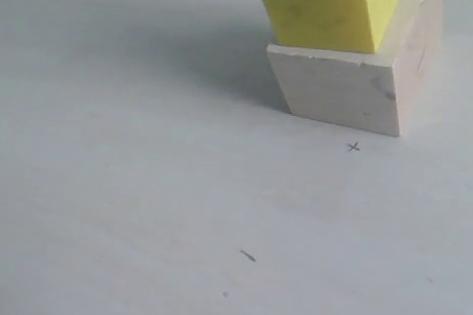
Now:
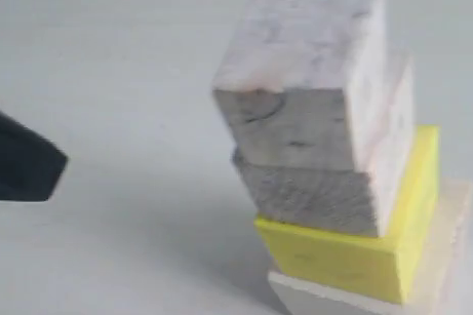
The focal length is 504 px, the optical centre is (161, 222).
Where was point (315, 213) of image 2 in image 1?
out of view
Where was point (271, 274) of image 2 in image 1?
[269, 46]
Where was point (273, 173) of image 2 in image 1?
out of view
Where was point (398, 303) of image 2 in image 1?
[371, 52]
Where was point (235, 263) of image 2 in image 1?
[243, 74]
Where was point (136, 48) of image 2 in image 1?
out of view
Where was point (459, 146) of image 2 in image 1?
out of view
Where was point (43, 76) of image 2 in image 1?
out of view
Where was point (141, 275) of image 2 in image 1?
[159, 93]
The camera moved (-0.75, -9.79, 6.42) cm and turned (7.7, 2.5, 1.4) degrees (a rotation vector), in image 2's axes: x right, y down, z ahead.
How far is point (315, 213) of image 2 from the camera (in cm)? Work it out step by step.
Same point in image 1: out of view, so can't triangulate
Depth ≈ 20.3 cm
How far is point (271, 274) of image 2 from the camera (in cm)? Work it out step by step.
Same point in image 1: (269, 46)
Lens distortion: small
Corrected for the turn = (269, 46) rotated by (-7.7, -2.5, -1.4) degrees = (239, 118)
Disparity in y = 118 − 274 = -156 px
Pixels from centre = 118 − 222 = -104 px
Depth = (focal length × move down − pixels from centre × move ahead) / disparity = (504 × (-9.79) − (-104) × 6.42) / (-156) = (-4934.16 − (-667.68)) / (-156) = -4266.48 / (-156) = 27.3 cm
